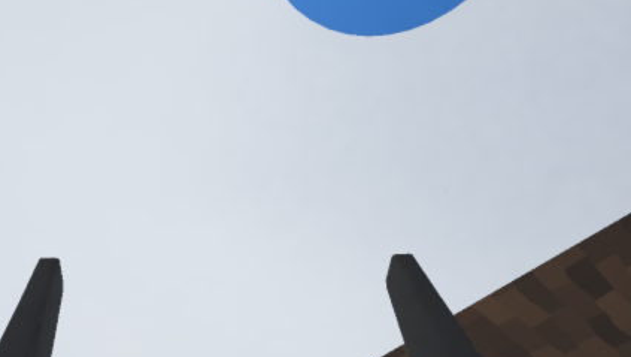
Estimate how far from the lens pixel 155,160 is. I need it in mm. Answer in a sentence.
From the lens, pixel 155,160 is about 269 millimeters away.
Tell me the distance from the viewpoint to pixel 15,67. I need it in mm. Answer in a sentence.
Pixel 15,67 is at a depth of 229 millimeters.
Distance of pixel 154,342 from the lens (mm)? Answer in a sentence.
Along the camera's viewing axis, pixel 154,342 is 345 millimeters out.
